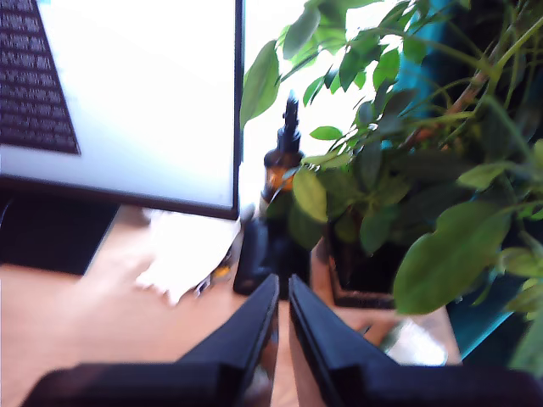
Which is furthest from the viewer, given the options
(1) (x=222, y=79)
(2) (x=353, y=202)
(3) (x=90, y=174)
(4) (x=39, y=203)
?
(4) (x=39, y=203)

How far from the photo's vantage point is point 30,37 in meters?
0.309

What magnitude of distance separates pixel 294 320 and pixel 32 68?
33.9 centimetres

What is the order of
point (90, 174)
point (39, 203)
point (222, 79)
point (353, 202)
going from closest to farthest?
point (222, 79), point (353, 202), point (90, 174), point (39, 203)

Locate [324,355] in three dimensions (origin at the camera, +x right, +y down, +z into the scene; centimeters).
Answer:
(1.0, 3.2, 8.1)

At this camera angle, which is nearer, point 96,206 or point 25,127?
point 25,127

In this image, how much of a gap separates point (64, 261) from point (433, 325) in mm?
464

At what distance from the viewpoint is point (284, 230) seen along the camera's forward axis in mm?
526

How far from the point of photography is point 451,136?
323mm

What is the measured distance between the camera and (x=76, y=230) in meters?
0.523

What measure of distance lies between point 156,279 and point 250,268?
117 millimetres

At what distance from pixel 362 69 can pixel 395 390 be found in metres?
0.402

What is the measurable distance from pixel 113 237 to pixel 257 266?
20.4 cm

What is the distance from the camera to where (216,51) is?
30.0cm

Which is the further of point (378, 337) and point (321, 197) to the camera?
point (378, 337)

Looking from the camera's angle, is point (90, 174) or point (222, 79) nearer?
point (222, 79)

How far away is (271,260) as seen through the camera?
49.2cm

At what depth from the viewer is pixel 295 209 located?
1.331 ft

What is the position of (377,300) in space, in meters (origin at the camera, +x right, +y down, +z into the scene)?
(0.119, 0.115, 0.456)

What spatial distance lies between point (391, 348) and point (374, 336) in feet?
0.097

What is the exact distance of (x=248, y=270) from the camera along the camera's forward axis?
1.575 ft

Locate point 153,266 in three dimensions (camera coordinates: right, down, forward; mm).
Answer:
(-158, 81, 494)

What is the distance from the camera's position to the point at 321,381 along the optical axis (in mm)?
79
